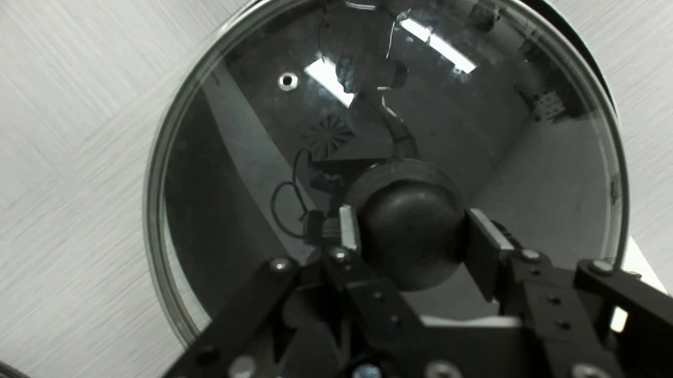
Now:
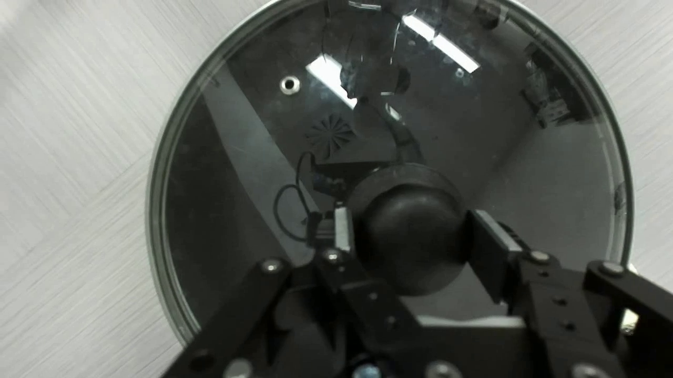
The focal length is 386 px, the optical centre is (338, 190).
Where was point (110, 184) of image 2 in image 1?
[93, 135]
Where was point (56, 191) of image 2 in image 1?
[38, 142]
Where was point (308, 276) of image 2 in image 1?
on the gripper
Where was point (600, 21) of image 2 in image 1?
out of view
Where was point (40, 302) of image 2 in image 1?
[26, 255]
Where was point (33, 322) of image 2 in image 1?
[19, 275]
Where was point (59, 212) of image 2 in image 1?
[41, 163]
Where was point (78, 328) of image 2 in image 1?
[64, 282]
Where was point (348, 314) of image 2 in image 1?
on the gripper
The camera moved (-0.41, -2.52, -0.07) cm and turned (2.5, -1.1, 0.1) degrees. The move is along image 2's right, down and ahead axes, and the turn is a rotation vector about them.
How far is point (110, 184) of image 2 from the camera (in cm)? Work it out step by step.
In image 1: (93, 135)
Lens distortion: small
Corrected for the turn = (93, 135) rotated by (-2.5, 1.1, -0.1) degrees = (104, 153)
Shift in y = 153 - 184 = -31 px
Pixels from centre = 153 - 190 = -37 px
Depth = (focal length × move down - pixels from centre × move ahead) / shift = (386 × (-2.52) - (-37) × (-0.07)) / (-31) = (-972.72 - 2.59) / (-31) = -975.31 / (-31) = 31.5 cm
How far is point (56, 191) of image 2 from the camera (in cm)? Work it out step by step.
In image 1: (38, 142)
Lens distortion: small
Corrected for the turn = (38, 142) rotated by (-2.5, 1.1, -0.1) degrees = (51, 160)
Shift in y = 160 - 191 = -31 px
Pixels from centre = 160 - 190 = -30 px
Depth = (focal length × move down - pixels from centre × move ahead) / shift = (386 × (-2.52) - (-30) × (-0.07)) / (-31) = (-972.72 - 2.1) / (-31) = -974.82 / (-31) = 31.4 cm
